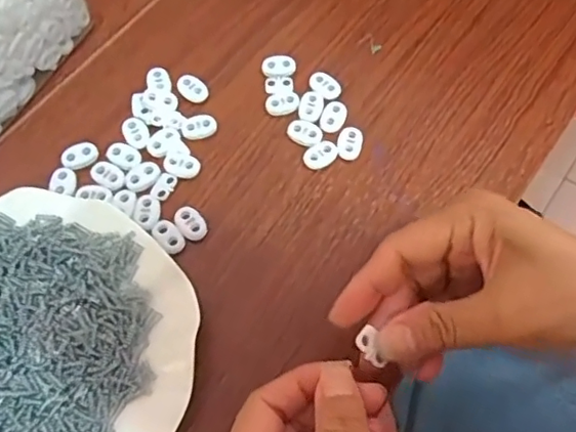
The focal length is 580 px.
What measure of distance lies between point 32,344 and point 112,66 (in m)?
0.197

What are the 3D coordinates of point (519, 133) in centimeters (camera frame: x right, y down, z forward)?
(15.2, -5.4, 38.2)

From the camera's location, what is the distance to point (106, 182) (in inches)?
14.11

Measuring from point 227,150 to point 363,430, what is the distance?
206mm

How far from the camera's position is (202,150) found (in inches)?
14.68

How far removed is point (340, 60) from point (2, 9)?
21.0cm

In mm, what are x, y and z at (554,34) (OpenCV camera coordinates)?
(189, -129, 412)

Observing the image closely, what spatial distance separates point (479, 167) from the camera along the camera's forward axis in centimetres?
37.2

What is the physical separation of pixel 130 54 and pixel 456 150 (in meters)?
0.231

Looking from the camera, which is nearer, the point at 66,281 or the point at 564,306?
the point at 564,306

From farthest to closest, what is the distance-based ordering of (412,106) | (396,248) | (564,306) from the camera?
(412,106) > (396,248) > (564,306)

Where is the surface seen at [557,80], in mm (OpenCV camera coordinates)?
(184, -93, 397)

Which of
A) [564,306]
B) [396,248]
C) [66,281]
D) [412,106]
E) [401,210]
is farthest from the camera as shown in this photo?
[412,106]

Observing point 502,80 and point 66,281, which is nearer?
point 66,281

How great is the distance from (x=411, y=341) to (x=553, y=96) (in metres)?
0.229

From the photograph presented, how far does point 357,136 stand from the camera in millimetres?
372

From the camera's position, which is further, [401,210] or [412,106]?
[412,106]

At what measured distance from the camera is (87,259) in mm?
321

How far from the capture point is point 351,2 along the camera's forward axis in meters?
0.423

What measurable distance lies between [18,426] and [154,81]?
22.2 cm

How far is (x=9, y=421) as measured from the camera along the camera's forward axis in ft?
0.951

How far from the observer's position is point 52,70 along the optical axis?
0.395 metres

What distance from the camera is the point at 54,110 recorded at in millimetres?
389
